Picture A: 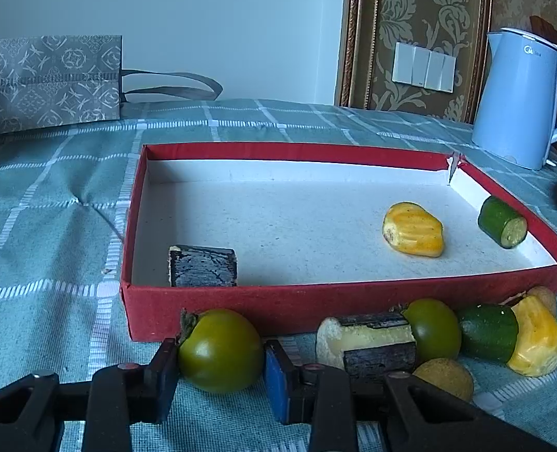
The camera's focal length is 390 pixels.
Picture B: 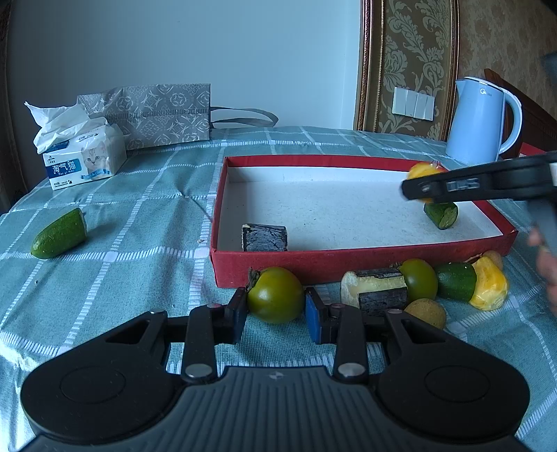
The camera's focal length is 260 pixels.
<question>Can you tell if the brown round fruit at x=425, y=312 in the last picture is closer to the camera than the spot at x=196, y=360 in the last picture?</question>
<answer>No</answer>
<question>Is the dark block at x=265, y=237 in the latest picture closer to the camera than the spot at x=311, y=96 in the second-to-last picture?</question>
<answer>Yes</answer>
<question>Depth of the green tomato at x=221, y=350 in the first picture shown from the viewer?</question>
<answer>5.1 in</answer>
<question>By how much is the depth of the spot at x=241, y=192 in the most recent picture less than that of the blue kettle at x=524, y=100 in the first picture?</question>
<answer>9.6 in</answer>
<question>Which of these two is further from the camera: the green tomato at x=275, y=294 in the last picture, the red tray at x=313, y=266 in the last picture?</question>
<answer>The red tray</answer>
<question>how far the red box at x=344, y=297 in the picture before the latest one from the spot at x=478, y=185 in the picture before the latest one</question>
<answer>10.3 in</answer>
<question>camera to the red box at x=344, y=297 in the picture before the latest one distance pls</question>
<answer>6.8 in</answer>
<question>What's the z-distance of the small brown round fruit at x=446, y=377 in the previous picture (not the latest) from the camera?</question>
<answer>5.6 in</answer>
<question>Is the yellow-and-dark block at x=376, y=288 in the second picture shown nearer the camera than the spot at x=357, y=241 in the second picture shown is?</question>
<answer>Yes</answer>
